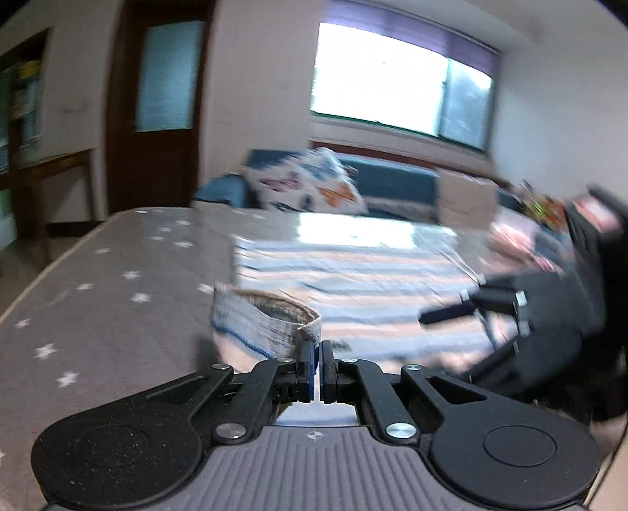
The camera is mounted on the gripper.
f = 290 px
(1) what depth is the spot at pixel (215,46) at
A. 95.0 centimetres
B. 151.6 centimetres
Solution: B.
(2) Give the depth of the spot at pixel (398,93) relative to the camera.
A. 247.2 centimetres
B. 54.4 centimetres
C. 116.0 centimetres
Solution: A.
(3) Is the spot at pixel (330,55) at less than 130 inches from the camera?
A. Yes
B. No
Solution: A.
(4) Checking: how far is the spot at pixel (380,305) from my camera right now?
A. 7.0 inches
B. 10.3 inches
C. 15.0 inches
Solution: C.
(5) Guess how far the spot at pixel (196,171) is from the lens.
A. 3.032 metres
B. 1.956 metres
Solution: B.
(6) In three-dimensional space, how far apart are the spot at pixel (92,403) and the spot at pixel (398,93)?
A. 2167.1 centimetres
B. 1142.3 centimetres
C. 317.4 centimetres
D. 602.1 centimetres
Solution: C.
